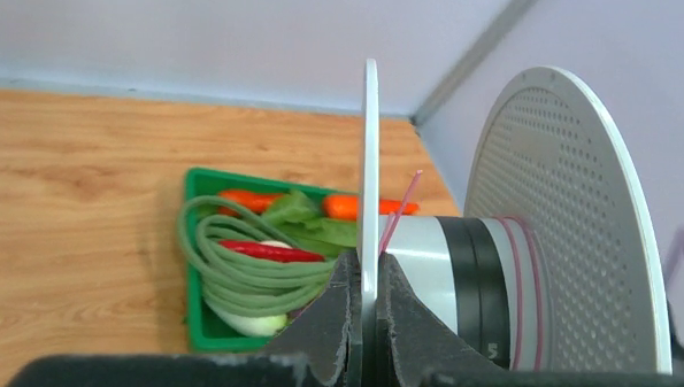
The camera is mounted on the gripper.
Need depth of the spot at pixel (384, 87) from the camera. A rough figure will do.
104 centimeters

Where along the depth axis is the spot at pixel (540, 13), counting from the camera? A rough figure will do.
92 centimeters

How far is the spot at pixel (148, 335) located from the spot at pixel (540, 13)? A rough figure will do.
86 centimeters

Estimate the extra distance from the camera to the spot at pixel (339, 156) compared with the spot at pixel (565, 281). A rough figure will do.
79 centimeters

Could you estimate how far the spot at pixel (533, 1) is from the camera? A rough figure will do.
93 centimeters

How far apart are the spot at pixel (287, 155) and the spot at pixel (565, 281) in real space, point to point? A rough figure will do.
74 centimeters

What's the range from the camera to the spot at pixel (287, 155)? A rough figure will do.
86 centimeters

What's the distance from my viewpoint to the spot at pixel (148, 335)? A rough figure will do.
58 centimeters

